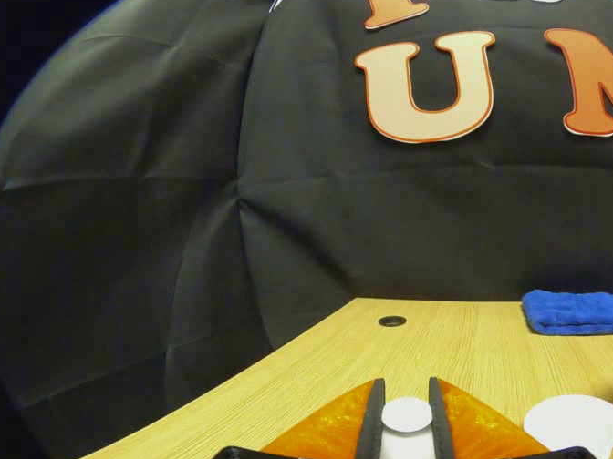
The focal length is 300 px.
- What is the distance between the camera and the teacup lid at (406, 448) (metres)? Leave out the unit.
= 0.078
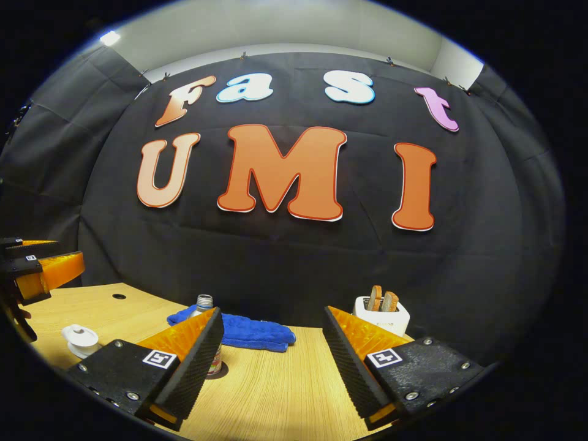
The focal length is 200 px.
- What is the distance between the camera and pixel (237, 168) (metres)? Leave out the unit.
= 0.551
